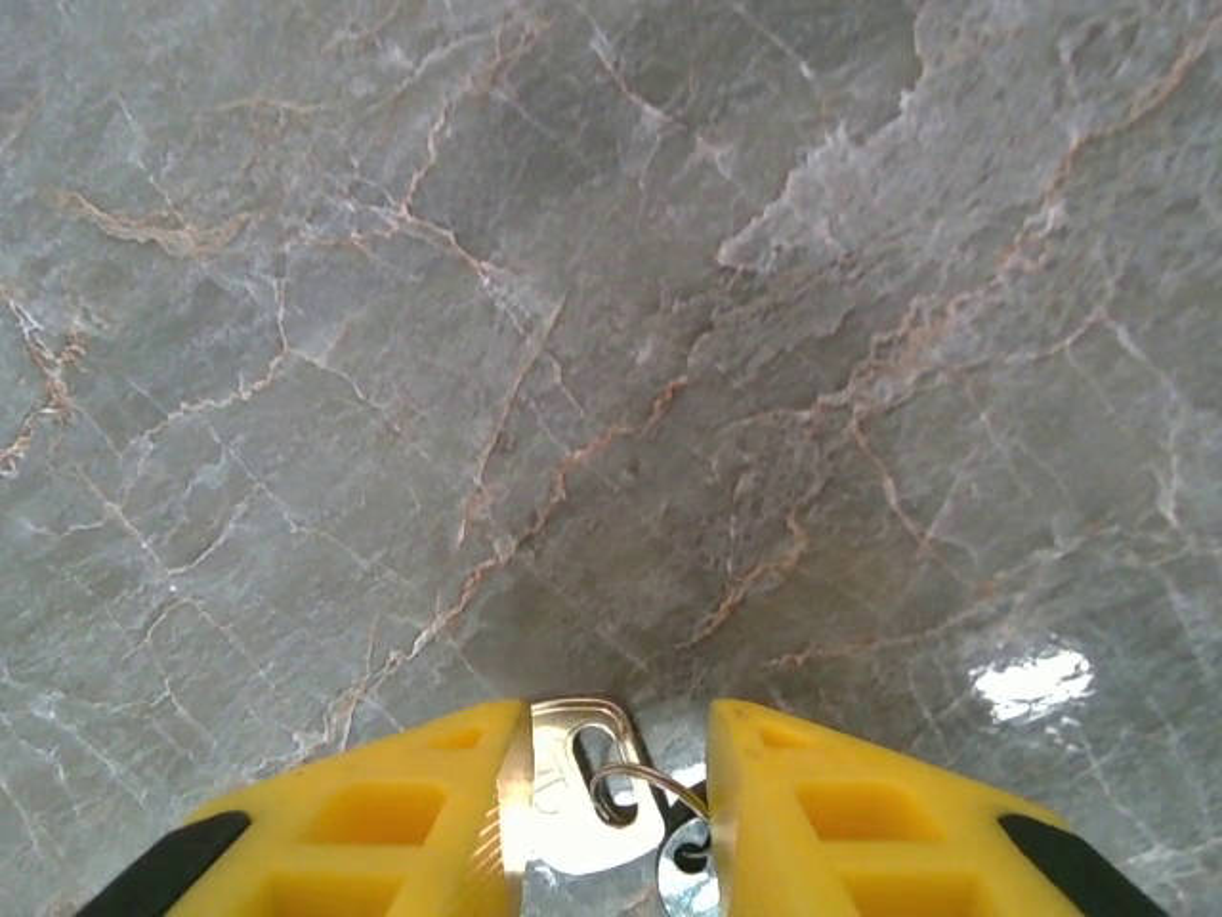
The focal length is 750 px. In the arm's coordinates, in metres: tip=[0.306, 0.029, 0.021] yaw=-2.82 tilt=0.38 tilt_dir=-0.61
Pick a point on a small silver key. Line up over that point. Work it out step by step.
Small silver key: pixel (568, 774)
Going straight down, the gripper lands at: (635, 703)
Error right in the picture: about -0.009 m
Error up in the picture: about -0.012 m
Picture right, in the arm's axes = (cos(yaw), sin(yaw)) = (cos(-2.82), sin(-2.82)) = (-0.949, -0.316)
Picture up, in the arm's axes = (-sin(yaw), cos(yaw)) = (0.316, -0.949)
Move = error right * picture right + error up * picture up = -0.009 * (-0.949, -0.316) + (-0.012) * (0.316, -0.949) = (0.005, 0.014) m
Target = tip + move = (0.306, 0.029) + (0.005, 0.014) = (0.311, 0.043) m
Length of the move = sqrt(0.005^2 + 0.014^2) = 0.015 m
Lined up already (within 0.02 m)? 0.015 < 0.02, so yes
